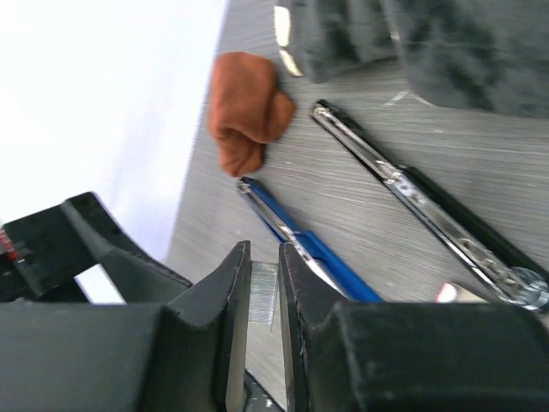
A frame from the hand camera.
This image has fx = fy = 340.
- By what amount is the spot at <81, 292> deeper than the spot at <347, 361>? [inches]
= 7.8
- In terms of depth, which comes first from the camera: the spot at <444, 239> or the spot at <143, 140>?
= spot at <444, 239>
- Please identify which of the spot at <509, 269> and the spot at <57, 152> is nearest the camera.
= spot at <509, 269>
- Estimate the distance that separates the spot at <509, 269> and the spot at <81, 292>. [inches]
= 11.7
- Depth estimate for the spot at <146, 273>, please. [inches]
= 8.2
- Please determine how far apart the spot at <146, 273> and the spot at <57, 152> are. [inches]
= 19.6
